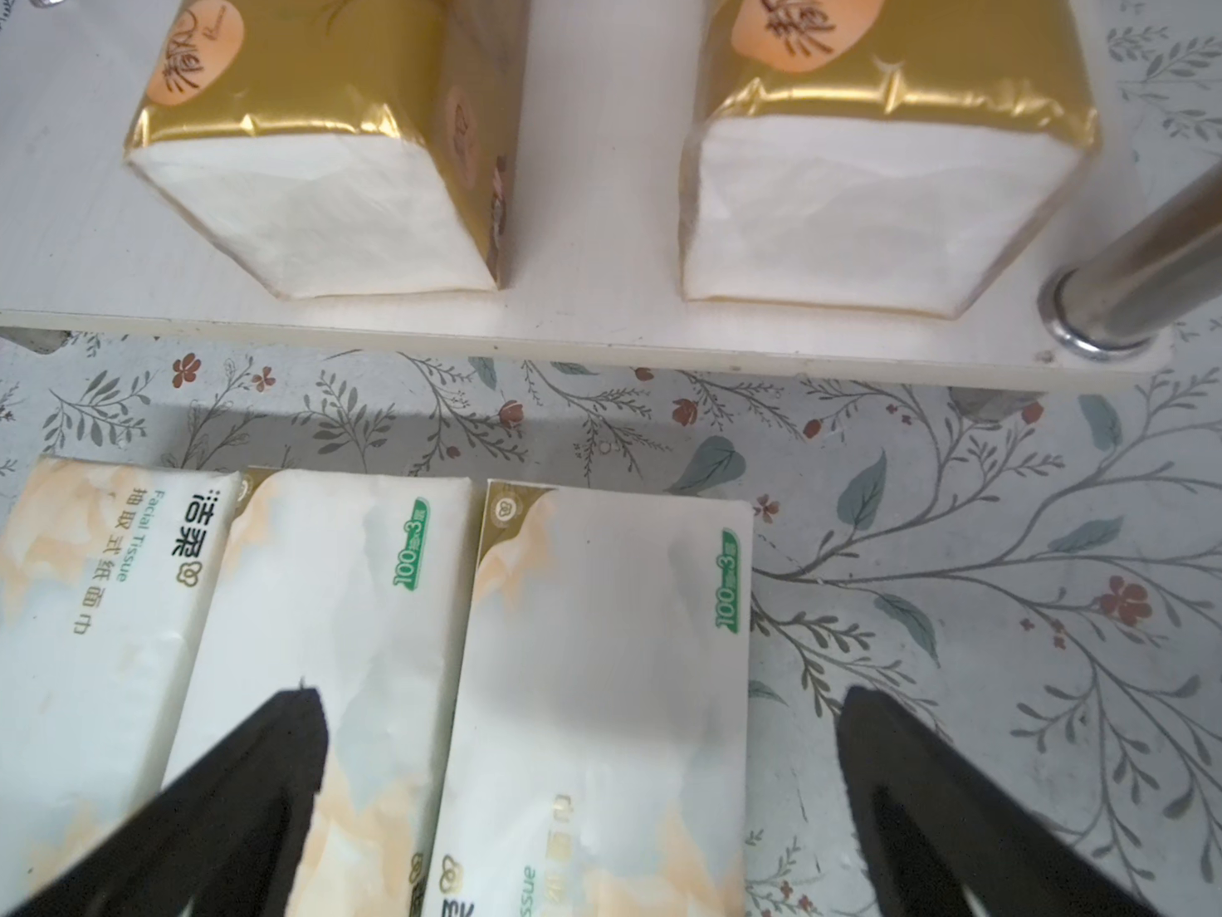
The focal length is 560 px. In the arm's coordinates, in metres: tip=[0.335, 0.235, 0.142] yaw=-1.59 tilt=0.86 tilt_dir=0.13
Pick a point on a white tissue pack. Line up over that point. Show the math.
White tissue pack: at (589, 818)
Where the gripper would land: (623, 699)
Offset right in the picture ≈ -0.009 m
Offset up in the picture ≈ -0.027 m
Picture right, in the arm's axes = (cos(yaw), sin(yaw)) = (cos(-1.59), sin(-1.59)) = (-0.019, -1.000)
Picture up, in the arm's axes = (-sin(yaw), cos(yaw)) = (1.000, -0.019)
Move = offset right × picture right + offset up × picture up = -0.009 × (-0.019, -1.000) + (-0.027) × (1.000, -0.019) = (-0.027, 0.010) m
Target = tip + move = (0.335, 0.235) + (-0.027, 0.010) = (0.308, 0.245) m
Length of the move = √((-0.027)² + 0.010²) = 0.029 m
Lined up before moving (within 0.02 m)? 0.029 ≥ 0.02, so no
